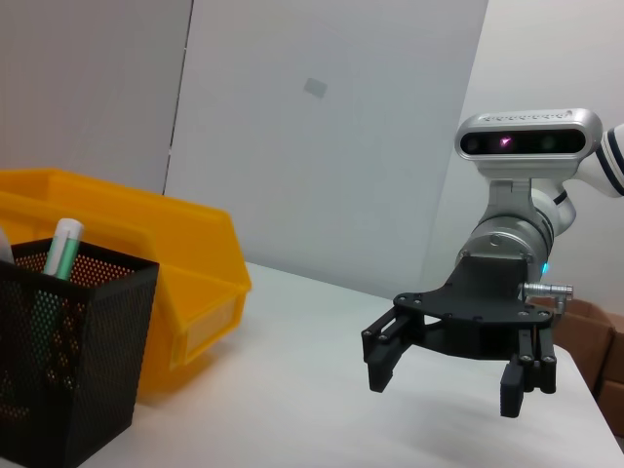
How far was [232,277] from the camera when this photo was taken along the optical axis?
533mm

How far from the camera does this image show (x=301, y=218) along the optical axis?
0.888 metres

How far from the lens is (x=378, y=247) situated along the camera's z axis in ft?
2.856

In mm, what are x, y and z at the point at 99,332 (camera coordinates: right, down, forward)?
(-110, 52, 320)

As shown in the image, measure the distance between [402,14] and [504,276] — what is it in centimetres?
52.7

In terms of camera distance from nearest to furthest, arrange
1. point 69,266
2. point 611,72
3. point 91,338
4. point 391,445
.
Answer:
point 91,338 < point 69,266 < point 391,445 < point 611,72

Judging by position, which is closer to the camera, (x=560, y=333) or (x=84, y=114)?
(x=84, y=114)

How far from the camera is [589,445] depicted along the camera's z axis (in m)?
0.503

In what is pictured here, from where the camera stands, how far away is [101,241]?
41.0 centimetres

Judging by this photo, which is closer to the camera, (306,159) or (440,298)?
(440,298)

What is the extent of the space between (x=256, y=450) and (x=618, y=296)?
2.735 m

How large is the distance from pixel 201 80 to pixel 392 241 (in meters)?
0.371

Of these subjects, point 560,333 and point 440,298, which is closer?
point 440,298

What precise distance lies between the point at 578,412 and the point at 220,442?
362mm

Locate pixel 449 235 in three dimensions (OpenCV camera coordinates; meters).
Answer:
(0.665, -0.005, 2.745)

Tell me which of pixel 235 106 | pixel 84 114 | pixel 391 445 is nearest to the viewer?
pixel 391 445

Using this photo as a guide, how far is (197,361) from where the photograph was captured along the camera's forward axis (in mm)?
506

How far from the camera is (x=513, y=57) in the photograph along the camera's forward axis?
2465mm

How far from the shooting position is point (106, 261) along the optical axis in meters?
0.378

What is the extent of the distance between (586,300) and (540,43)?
117.2cm

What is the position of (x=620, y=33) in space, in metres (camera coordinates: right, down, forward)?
(1.242, -0.803, 2.363)

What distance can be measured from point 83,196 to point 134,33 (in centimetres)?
28.8

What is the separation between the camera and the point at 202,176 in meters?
0.911
